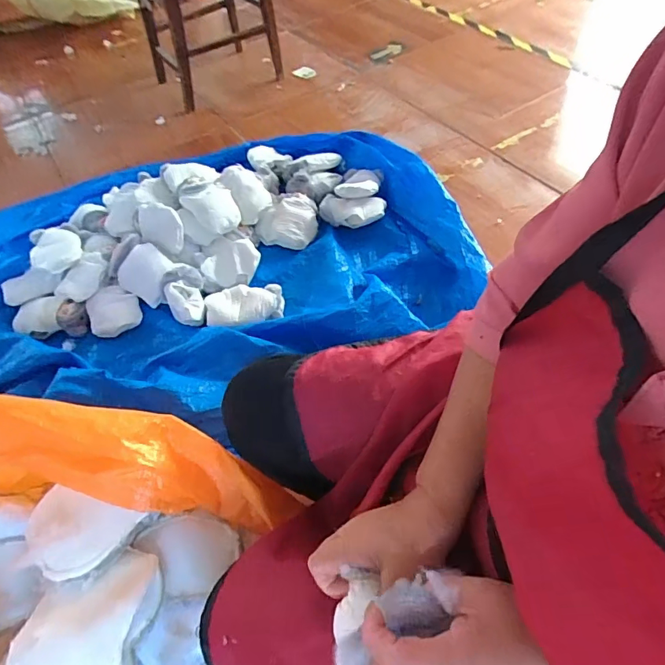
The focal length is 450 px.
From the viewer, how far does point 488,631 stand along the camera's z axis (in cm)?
27.5

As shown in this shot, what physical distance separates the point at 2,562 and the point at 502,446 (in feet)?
2.168

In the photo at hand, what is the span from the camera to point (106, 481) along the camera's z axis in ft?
1.823

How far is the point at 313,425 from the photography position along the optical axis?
48.5 centimetres

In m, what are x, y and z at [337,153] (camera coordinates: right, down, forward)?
(0.016, -0.524, 1.317)

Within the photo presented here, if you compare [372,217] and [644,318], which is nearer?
[644,318]

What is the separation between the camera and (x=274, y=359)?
534 millimetres

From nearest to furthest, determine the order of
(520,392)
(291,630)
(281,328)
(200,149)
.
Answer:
1. (520,392)
2. (291,630)
3. (281,328)
4. (200,149)

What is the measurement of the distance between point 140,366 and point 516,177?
1.164 metres

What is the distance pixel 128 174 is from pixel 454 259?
3.112ft

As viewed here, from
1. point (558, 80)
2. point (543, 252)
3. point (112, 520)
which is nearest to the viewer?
point (543, 252)

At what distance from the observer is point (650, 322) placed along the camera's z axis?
20.5 cm

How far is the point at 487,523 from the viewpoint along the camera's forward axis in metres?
0.360

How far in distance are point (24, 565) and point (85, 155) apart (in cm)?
137.8

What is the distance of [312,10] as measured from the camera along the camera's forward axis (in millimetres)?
2080

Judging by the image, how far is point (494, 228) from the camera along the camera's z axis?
123.1 cm

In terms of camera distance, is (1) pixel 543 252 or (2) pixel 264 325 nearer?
(1) pixel 543 252

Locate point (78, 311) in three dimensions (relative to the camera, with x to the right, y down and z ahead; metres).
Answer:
(-0.602, -0.049, 1.065)

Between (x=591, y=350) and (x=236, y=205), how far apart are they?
1.054 m

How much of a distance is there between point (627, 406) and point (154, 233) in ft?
3.547

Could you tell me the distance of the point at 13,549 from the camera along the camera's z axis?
23.53 inches

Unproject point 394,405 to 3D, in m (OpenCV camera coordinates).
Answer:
(0.065, 0.076, 0.473)

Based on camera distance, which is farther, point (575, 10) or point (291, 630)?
point (575, 10)
